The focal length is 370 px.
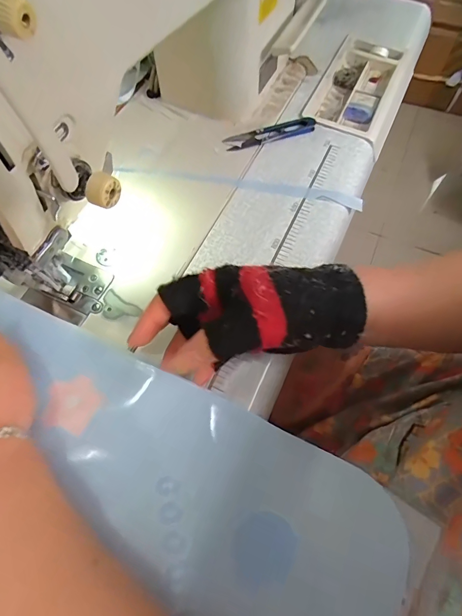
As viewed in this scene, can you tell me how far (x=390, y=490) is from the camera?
0.27m

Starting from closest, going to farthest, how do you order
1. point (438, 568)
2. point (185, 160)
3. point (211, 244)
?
point (438, 568) → point (211, 244) → point (185, 160)

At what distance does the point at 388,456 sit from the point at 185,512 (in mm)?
219

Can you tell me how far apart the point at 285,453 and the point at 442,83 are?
1.58 metres

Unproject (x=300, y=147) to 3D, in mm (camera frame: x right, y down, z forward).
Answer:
(77, -179, 407)

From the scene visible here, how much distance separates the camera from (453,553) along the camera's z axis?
0.21 metres

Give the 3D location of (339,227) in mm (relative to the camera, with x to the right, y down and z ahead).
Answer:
(111, -83, 374)

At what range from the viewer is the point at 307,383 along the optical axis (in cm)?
48.5

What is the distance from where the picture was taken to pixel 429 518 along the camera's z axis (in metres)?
0.25

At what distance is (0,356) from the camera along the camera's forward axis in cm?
25.0

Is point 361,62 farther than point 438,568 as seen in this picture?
Yes

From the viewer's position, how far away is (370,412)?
16.43 inches

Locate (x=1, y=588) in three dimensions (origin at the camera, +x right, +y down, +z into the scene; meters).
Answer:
(-0.120, 0.147, 0.191)

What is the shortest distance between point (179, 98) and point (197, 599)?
46.6 cm

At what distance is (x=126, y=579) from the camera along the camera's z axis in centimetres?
21.8

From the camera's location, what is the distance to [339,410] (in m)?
0.44

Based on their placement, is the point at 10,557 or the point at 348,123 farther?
the point at 348,123

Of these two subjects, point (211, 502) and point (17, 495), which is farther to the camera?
point (211, 502)

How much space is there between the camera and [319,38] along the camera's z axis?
0.52 m

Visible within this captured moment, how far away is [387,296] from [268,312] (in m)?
0.10

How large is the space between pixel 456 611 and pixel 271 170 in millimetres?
368

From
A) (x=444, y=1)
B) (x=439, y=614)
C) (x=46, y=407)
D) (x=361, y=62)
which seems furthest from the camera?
(x=444, y=1)

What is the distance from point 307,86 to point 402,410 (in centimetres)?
40.1
